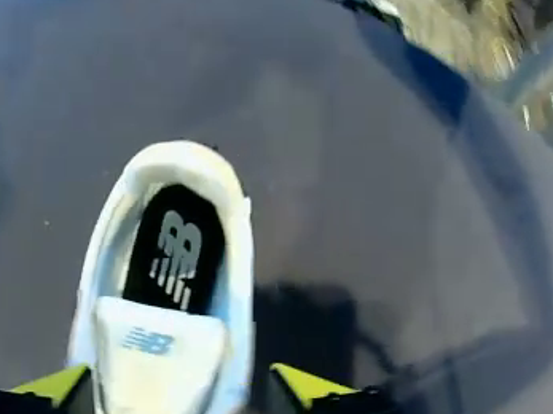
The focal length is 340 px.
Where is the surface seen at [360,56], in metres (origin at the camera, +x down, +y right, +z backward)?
(-0.152, 0.094, -0.315)

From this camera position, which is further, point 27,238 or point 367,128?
point 367,128

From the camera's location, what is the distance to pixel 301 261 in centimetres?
26.5

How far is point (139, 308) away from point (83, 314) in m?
0.033

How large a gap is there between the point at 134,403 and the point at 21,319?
5.78 inches

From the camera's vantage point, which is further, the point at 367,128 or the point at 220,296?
the point at 367,128

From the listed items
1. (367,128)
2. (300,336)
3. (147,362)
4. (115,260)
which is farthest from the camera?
(367,128)

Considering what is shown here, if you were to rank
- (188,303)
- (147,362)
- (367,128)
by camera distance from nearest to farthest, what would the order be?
1. (147,362)
2. (188,303)
3. (367,128)

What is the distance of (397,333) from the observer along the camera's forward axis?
27.8 cm

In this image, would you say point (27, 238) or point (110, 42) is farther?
point (110, 42)

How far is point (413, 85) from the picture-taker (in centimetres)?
32.7

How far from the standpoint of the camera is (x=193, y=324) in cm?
14.7

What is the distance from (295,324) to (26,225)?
0.768ft

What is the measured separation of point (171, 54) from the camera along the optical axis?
269mm

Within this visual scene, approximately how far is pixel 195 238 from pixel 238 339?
0.077 meters

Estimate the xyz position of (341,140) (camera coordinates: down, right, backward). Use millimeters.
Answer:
(-58, 59, -291)

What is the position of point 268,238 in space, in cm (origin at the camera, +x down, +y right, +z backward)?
(2.4, -0.6, -26.2)

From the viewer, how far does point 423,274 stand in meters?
0.293

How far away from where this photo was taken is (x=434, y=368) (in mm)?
284

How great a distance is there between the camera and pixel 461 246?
31.0 centimetres

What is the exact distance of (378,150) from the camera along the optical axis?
0.300 m

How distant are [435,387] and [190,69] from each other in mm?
382

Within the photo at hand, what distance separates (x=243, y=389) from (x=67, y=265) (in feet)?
0.575
